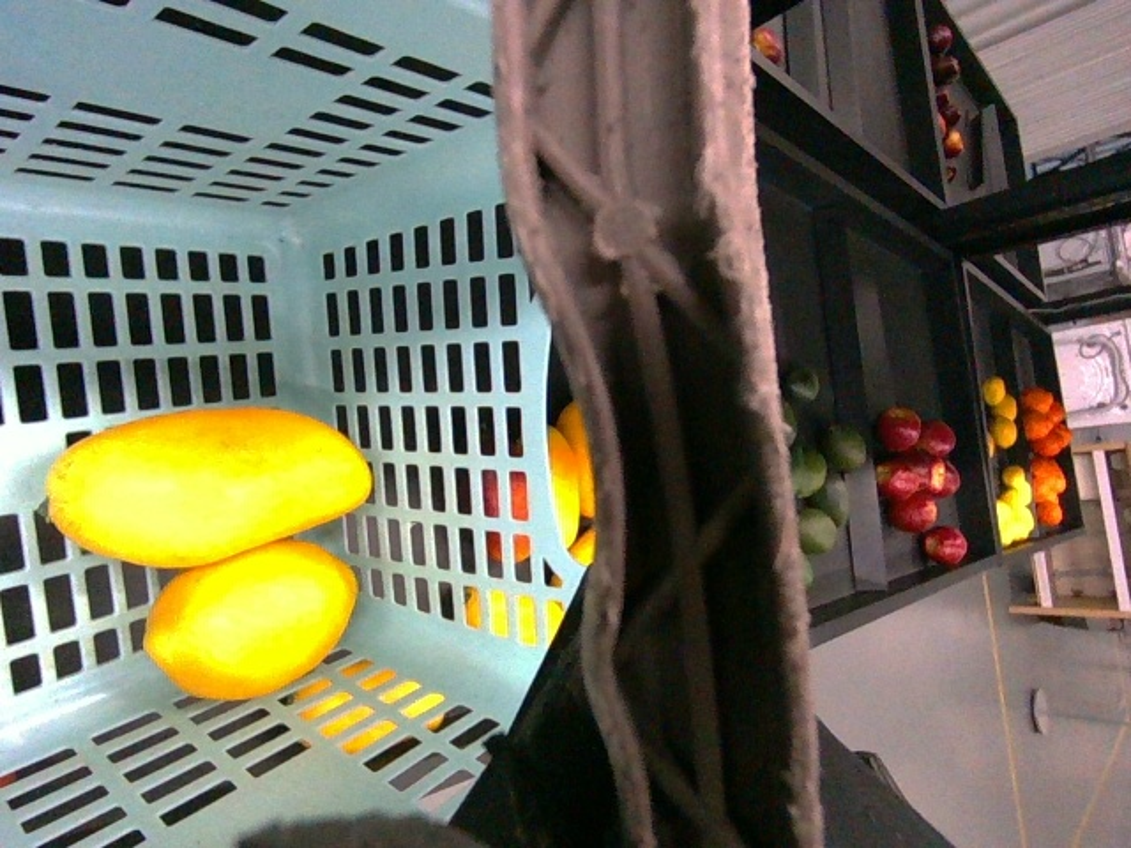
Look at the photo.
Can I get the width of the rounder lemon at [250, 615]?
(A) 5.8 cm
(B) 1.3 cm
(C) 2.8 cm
(A)
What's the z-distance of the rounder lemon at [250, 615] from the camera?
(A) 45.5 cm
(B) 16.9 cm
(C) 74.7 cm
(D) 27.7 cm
(D)
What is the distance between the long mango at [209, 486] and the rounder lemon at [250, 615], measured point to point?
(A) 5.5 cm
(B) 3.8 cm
(A)
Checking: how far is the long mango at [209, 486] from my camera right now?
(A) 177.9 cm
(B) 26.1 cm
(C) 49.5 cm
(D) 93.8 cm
(B)
